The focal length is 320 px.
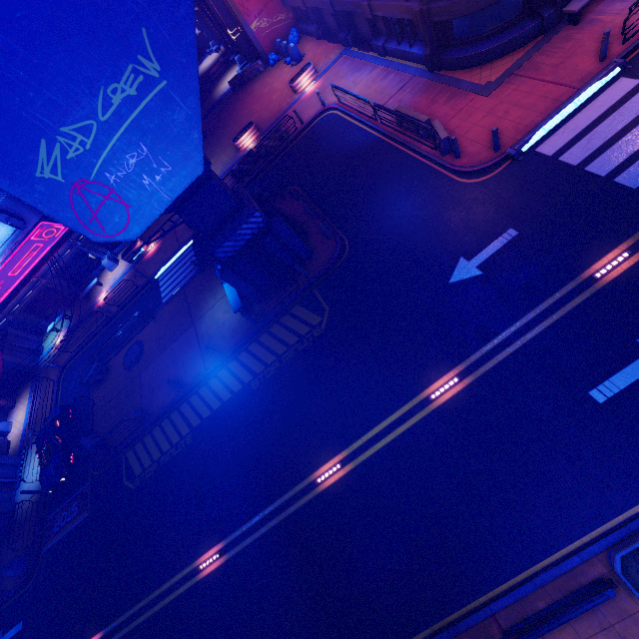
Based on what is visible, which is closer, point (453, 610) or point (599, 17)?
point (453, 610)

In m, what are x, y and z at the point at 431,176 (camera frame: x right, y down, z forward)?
(5.21, -6.65, 14.82)

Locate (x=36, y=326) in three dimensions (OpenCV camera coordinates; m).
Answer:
(-28.49, 0.75, 32.16)

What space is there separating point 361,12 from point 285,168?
33.0 feet

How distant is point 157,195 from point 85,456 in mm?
18946

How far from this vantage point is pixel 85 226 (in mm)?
9195

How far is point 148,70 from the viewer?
24.9 ft

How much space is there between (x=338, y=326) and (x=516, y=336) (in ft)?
21.8

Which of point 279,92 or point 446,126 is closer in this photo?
point 446,126

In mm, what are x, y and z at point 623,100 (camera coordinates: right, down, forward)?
(11062, -7974, 11625)

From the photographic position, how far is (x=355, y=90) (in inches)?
821

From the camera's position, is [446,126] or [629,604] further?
[446,126]

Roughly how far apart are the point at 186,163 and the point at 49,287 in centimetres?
2956

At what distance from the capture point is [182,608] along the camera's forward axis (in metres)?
12.4

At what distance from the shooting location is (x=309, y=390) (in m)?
13.5

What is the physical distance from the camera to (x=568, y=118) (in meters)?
12.5

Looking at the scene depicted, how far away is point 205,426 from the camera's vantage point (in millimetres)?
15742

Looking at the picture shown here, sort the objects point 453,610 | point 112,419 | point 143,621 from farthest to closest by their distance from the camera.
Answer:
point 112,419
point 143,621
point 453,610

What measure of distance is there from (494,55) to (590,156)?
7964 mm

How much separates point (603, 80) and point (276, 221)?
13.9 m

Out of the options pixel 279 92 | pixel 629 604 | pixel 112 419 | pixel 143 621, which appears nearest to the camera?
pixel 629 604

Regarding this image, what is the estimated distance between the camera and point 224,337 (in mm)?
17469

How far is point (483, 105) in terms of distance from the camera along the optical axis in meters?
14.7
